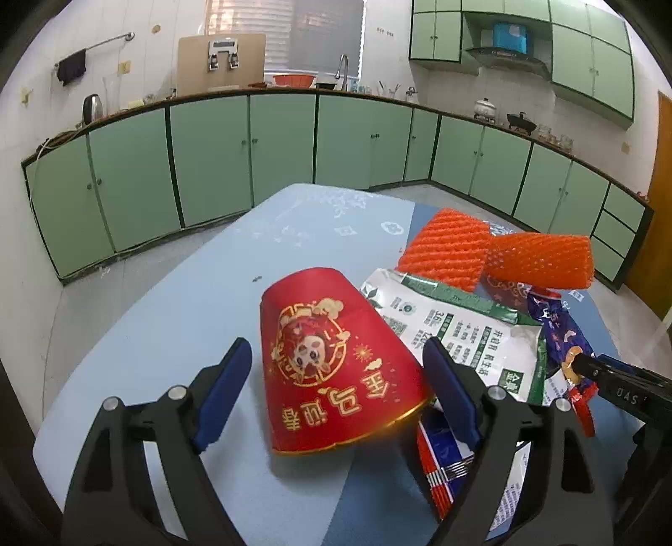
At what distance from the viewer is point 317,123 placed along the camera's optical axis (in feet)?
4.606

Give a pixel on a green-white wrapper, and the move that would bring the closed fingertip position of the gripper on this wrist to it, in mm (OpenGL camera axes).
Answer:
(462, 332), offset (75, 1, -9)

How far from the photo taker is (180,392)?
65 millimetres

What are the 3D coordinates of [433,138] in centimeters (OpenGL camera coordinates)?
(91.8, 132.5, -212.2)

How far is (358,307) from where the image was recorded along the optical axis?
13.1cm

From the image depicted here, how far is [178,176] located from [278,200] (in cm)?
107.4

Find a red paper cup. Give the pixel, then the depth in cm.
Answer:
(336, 366), 10.8 cm

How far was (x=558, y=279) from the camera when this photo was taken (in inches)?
6.47

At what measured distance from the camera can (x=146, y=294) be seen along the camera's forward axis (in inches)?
8.31

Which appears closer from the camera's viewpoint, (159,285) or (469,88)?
(159,285)

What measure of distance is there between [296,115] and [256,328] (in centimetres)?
148.8

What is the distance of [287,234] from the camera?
312 mm

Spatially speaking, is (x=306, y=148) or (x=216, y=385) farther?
(x=306, y=148)

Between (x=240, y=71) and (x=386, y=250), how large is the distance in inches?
61.70

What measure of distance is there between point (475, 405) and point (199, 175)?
57.63 inches

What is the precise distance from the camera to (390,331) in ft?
0.412

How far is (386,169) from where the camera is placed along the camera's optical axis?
197.3 cm

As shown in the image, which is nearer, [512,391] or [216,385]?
[216,385]

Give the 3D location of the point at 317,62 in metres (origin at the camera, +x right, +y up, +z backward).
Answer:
(-0.170, 1.743, -1.579)

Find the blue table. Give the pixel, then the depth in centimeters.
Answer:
[210, 294], 22.0 centimeters
